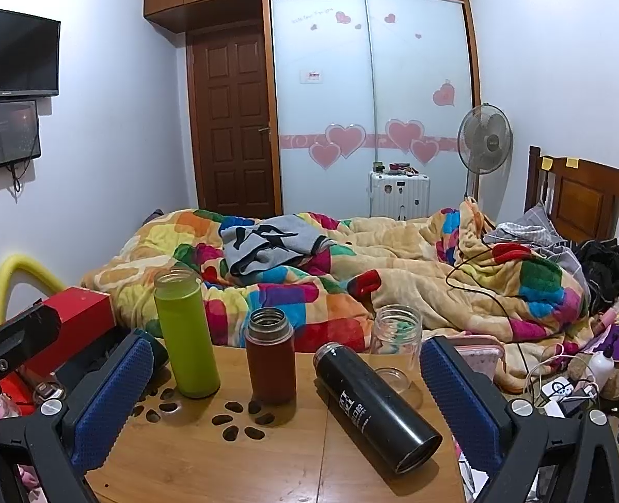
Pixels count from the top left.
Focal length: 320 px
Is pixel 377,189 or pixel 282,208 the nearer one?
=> Pixel 377,189
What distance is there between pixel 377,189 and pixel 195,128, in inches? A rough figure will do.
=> 77 inches
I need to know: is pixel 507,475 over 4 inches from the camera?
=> No
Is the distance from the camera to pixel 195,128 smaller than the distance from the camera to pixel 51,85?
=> No
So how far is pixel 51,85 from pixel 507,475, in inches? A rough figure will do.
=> 74 inches
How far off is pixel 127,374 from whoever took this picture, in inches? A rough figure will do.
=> 4 inches
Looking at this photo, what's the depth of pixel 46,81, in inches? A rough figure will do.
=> 39 inches
